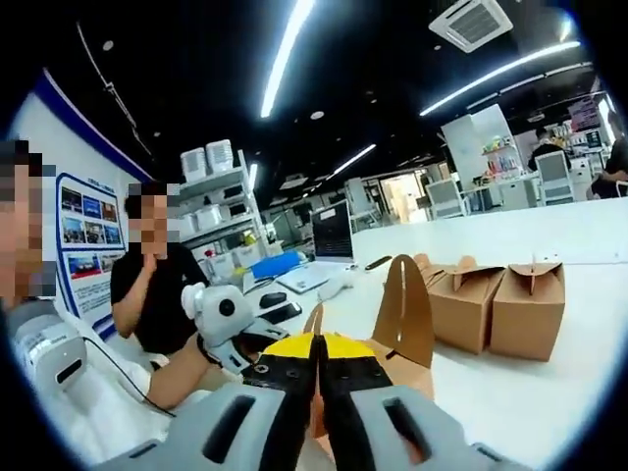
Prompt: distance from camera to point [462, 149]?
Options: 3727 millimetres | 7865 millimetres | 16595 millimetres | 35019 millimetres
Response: 3727 millimetres

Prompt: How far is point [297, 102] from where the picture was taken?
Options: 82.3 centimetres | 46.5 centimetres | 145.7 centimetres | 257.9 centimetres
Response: 257.9 centimetres

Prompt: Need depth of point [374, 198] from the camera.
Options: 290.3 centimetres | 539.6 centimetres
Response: 539.6 centimetres

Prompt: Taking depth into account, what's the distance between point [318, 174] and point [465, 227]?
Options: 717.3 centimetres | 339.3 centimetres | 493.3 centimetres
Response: 493.3 centimetres

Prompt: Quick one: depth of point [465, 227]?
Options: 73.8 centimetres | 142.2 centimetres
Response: 73.8 centimetres

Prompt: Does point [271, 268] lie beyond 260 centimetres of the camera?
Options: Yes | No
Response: No

